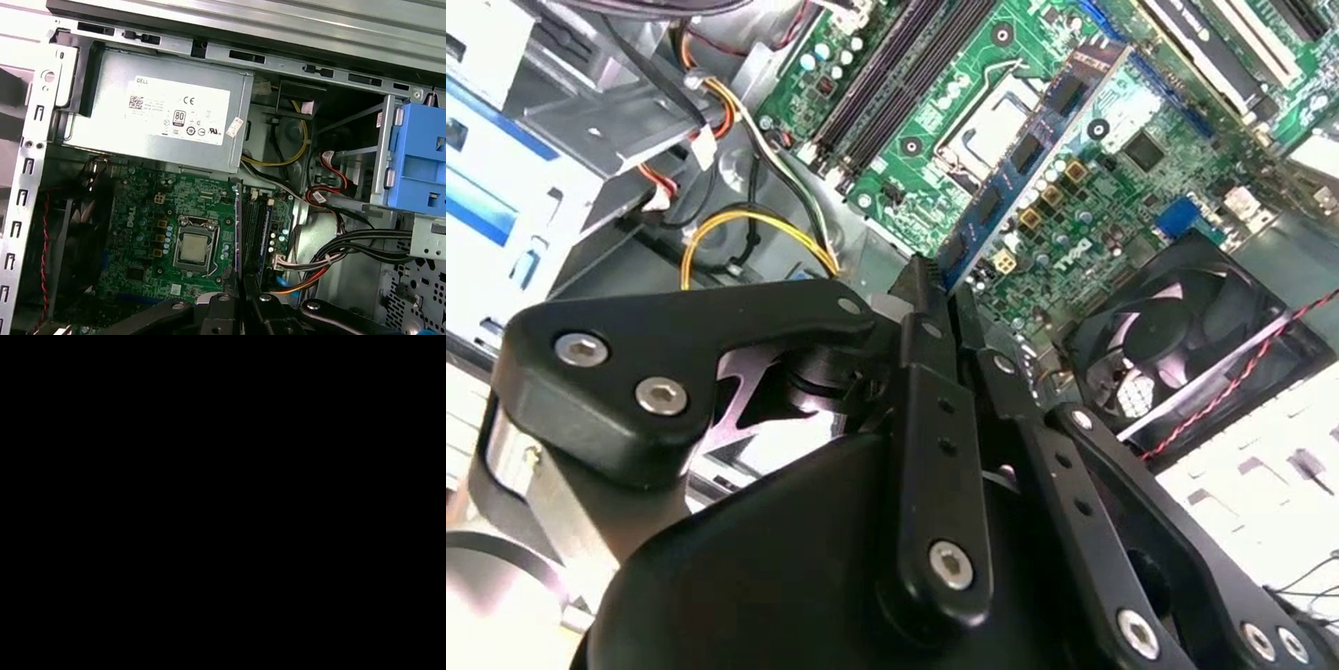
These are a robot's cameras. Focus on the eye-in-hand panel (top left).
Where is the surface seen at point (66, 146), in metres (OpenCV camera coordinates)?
(-0.130, -0.020, 0.227)

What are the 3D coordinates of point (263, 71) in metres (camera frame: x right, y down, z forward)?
(0.031, -0.075, 0.207)

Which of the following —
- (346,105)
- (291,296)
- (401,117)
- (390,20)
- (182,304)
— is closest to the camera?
(182,304)

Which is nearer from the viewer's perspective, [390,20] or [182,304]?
[182,304]

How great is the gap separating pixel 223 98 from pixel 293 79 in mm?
56

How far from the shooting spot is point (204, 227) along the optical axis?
1.139 feet

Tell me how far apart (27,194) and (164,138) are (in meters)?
0.102

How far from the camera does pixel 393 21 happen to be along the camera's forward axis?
0.187m

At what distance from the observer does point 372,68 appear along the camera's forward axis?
0.668ft

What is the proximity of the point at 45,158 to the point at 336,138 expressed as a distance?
28.4 cm

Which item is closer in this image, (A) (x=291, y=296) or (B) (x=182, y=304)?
(B) (x=182, y=304)

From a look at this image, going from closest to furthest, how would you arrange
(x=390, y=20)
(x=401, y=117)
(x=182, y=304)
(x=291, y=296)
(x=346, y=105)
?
(x=182, y=304) → (x=390, y=20) → (x=401, y=117) → (x=346, y=105) → (x=291, y=296)

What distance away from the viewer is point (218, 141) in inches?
8.32

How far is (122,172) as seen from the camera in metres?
0.347

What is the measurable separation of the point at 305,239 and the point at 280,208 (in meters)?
0.060

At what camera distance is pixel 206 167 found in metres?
0.211

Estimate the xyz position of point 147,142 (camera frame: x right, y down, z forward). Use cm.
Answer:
(-5.7, -2.1, 20.9)

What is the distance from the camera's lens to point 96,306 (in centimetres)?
30.9

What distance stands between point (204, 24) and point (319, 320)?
0.188 metres

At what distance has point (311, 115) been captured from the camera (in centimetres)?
21.8

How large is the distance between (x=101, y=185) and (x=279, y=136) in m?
0.227

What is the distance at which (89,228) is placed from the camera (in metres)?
0.252
